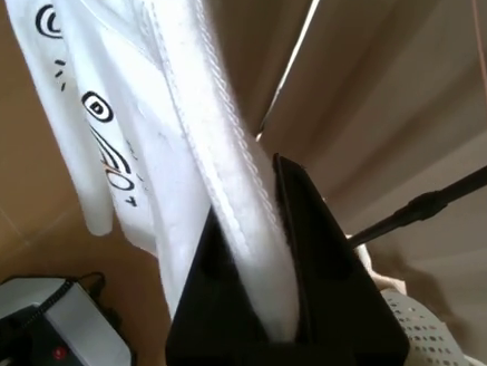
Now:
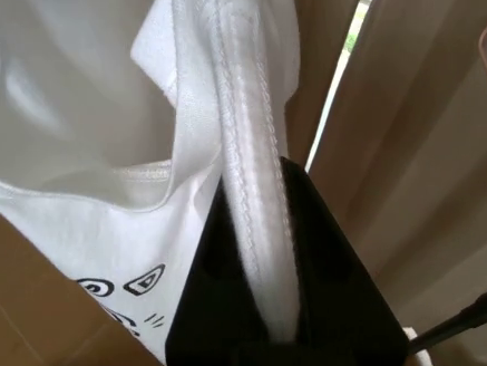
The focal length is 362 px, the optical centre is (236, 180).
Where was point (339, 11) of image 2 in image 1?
out of view
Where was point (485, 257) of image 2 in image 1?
[435, 173]
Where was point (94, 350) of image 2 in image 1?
[67, 225]
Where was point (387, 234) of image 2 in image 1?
[353, 145]
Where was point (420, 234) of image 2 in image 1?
[384, 148]
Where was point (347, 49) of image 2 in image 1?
out of view
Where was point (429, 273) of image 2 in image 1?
[384, 185]
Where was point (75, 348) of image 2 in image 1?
[49, 221]
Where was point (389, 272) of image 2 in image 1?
[350, 182]
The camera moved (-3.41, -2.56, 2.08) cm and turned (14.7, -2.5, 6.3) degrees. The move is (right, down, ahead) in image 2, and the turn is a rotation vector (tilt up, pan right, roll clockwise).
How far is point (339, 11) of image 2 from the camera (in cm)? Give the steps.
Same point in image 1: out of view, so can't triangulate
Depth by eye: about 64.4 cm
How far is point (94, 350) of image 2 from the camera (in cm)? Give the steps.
Same point in image 1: (67, 225)
Lens distortion: small
Without the rotation = (67, 225) rotated by (-14.7, 2.5, -6.3) degrees = (86, 342)
Disparity in x = 86 - 94 = -8 px, too small to triangulate
Depth by eye: about 114.7 cm
